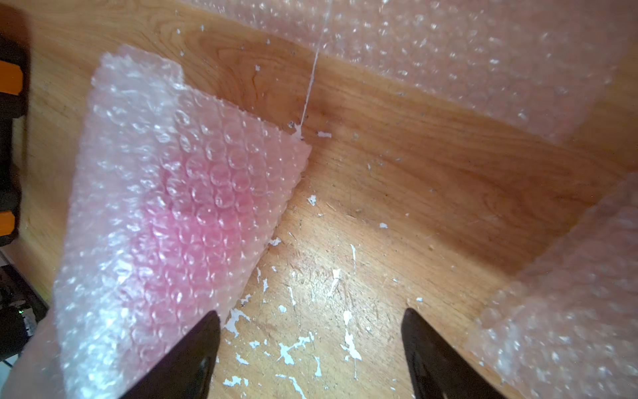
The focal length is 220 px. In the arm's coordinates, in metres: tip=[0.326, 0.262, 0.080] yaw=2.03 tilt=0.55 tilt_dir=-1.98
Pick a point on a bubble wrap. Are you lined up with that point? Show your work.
Bubble wrap: at (555, 337)
Going straight down, the gripper lands at: (348, 271)
Offset right in the picture: about 0.108 m
Offset up in the picture: about -0.017 m
Picture right, in the arm's axes = (cos(yaw), sin(yaw)) = (cos(2.03), sin(2.03)) = (-0.443, 0.896)
Picture up, in the arm's axes = (-sin(yaw), cos(yaw)) = (-0.896, -0.443)
Move = offset right * picture right + offset up * picture up = 0.108 * (-0.443, 0.896) + (-0.017) * (-0.896, -0.443) = (-0.033, 0.104) m
Target = tip + move = (0.326, 0.262) + (-0.033, 0.104) = (0.293, 0.366) m
Distance to move = sqrt((-0.033)^2 + 0.104^2) = 0.109 m
Lined up (within 0.02 m)? 0.109 >= 0.02, so no
